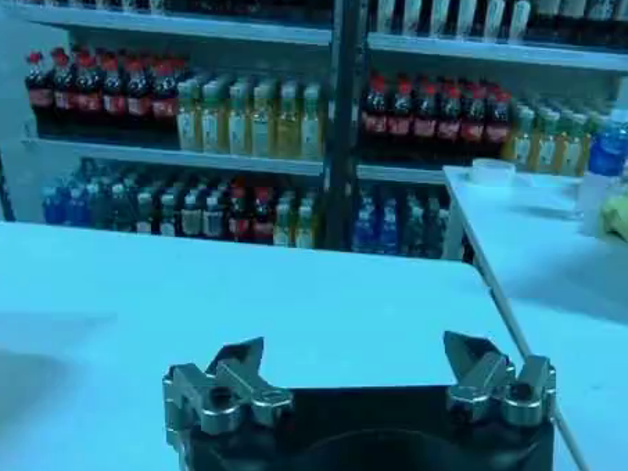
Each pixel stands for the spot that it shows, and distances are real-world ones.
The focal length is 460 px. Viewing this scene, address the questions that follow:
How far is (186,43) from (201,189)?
0.481m

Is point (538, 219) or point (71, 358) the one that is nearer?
point (71, 358)

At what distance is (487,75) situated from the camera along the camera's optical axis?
1.539 metres

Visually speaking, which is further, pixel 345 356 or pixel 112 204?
pixel 112 204

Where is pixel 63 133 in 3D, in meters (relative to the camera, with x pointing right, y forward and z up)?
(-0.752, 1.438, 0.305)

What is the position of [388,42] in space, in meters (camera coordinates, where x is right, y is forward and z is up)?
(0.205, 1.250, 0.524)

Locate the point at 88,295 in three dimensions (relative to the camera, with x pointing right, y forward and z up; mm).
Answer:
(-249, 522, -67)

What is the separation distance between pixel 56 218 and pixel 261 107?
29.17 inches

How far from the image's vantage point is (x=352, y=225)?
1.419m

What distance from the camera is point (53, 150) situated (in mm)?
1417

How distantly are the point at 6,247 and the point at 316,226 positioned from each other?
37.37 inches

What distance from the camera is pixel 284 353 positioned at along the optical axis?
443 mm

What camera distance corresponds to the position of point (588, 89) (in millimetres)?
1577

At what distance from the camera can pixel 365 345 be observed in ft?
1.512

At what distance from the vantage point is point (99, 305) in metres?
0.506

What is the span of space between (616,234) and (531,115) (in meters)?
0.630

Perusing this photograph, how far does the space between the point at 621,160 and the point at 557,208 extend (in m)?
0.151

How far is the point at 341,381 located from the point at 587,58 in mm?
1278

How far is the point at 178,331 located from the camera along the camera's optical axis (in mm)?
470

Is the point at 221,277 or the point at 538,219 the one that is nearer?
the point at 221,277

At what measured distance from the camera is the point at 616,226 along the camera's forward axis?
2.549 ft

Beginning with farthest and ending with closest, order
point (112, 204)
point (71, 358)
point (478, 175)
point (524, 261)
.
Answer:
point (112, 204) > point (478, 175) > point (524, 261) > point (71, 358)

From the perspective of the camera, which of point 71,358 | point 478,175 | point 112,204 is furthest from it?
point 112,204
